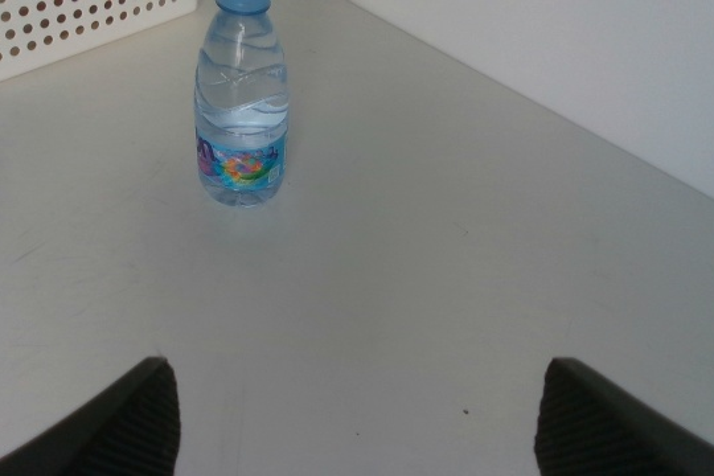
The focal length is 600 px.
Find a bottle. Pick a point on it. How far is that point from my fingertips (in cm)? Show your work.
Where the fingertips would meet: at (363, 395), depth ≈ 11.9 cm
Bottle: at (241, 120), depth ≈ 39.8 cm
Forward = object depth − fingertip depth = 39.8 − 11.9 = 27.9 cm
Right of the fingertips ≈ -6.6 cm
Down from the fingertips ≈ -10.8 cm
Total distance = √(forward² + right² + down²) = √(27.9² + (-6.6)² + (-10.8)²) = 30.6 cm
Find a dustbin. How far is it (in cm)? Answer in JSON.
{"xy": [41, 28], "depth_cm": 52.7}
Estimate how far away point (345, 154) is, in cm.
51.0
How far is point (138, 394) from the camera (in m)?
0.10
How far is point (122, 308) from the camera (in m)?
0.38
